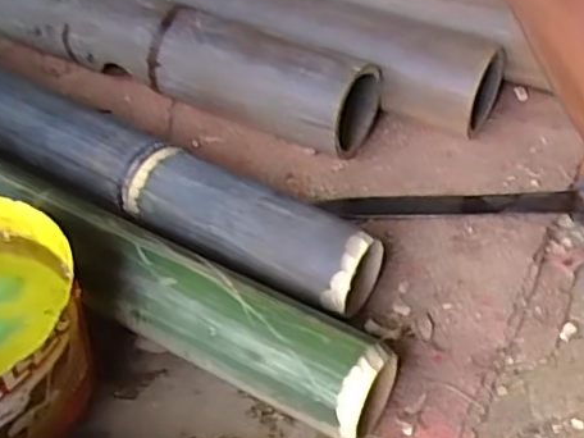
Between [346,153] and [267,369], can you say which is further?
[346,153]

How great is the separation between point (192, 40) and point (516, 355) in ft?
1.201

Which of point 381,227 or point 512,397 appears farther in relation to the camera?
point 381,227

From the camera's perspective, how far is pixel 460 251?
55.8 cm

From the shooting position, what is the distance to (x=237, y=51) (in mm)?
620

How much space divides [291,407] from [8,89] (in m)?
0.352

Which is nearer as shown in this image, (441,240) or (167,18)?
(441,240)

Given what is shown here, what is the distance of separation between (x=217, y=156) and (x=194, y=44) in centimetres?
9.7

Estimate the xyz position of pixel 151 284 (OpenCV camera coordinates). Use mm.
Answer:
(-87, 41, 471)

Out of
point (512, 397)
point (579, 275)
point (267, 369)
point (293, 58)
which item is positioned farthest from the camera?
point (293, 58)

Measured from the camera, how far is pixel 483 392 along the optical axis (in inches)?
18.93

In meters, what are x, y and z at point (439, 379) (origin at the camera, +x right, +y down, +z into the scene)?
(0.098, 0.106, 0.487)

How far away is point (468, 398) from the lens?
478mm

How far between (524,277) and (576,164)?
0.468 ft

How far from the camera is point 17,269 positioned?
50.4 cm

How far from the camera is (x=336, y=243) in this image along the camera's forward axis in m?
0.493

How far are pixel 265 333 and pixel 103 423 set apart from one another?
12.0 centimetres

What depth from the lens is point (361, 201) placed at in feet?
1.982

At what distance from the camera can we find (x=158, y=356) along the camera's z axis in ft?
1.655

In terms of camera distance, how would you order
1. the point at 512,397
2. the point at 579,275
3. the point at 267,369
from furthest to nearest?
the point at 579,275 > the point at 512,397 > the point at 267,369

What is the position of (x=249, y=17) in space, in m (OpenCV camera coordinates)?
(-0.038, -0.181, 0.670)

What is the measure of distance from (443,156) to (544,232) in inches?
4.46

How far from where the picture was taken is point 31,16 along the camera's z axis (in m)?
0.707
